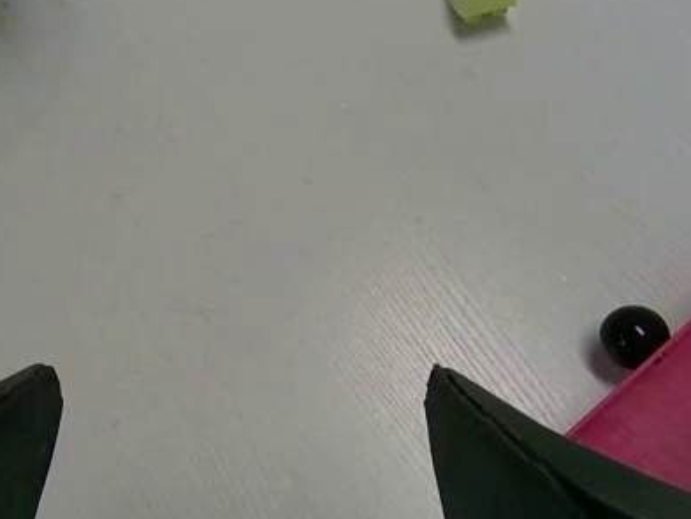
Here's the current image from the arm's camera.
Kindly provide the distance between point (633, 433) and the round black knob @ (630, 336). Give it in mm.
~47 mm

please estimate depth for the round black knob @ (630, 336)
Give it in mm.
It's 333 mm away.

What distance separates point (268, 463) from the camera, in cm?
Its depth is about 35.5 cm.

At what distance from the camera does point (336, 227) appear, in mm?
Looks like 404 mm.

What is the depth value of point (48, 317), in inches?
Looks like 15.7 in.

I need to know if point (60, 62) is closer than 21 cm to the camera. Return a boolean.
False

